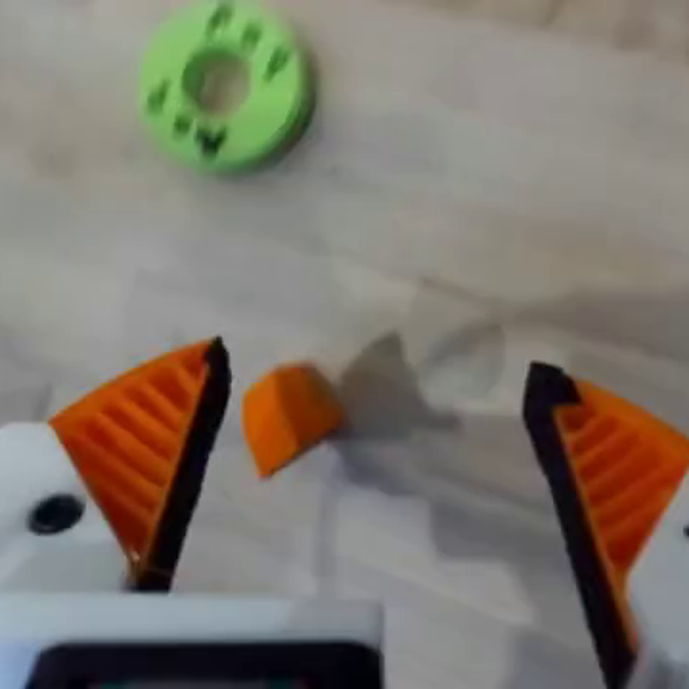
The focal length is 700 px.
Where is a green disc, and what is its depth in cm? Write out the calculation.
Position in the image: (228, 98)
Edge pixels: (141, 97), (309, 73)
Apparent span = √((309 − 141)² + (97 − 73)²) = 170 px
Actual span ≈ 8.8 cm
Distance = focal length × actual span / apparent span = 700 × 8.8 / 170 = 36.2 cm
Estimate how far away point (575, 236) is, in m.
0.332
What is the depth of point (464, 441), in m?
0.342
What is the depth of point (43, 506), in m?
0.144
